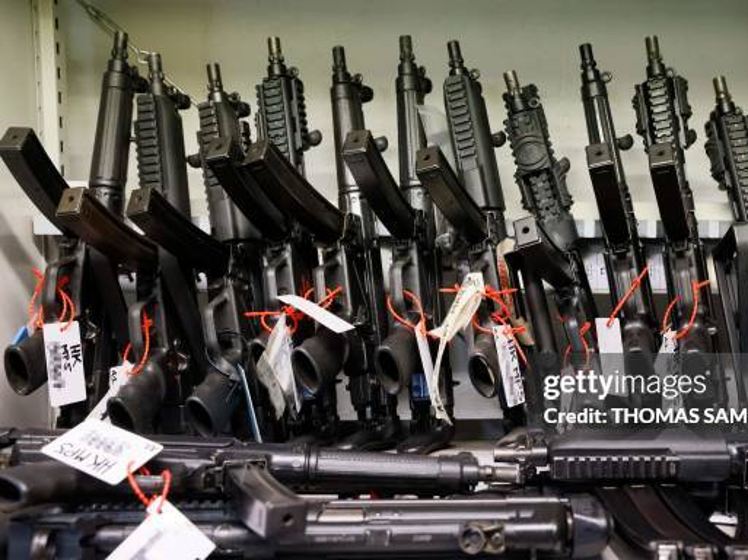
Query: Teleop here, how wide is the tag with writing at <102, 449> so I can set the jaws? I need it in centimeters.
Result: About 4.9 centimeters.
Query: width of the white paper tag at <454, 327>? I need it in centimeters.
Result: 4.8 centimeters wide.
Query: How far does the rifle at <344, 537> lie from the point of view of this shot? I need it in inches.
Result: It's 30.9 inches away.
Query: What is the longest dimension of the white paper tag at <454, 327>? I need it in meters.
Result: It's about 0.159 meters long.
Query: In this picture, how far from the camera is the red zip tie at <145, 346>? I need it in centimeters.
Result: Roughly 106.1 centimeters from the viewpoint.
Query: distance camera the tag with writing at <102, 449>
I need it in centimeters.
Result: That's 83.6 centimeters.
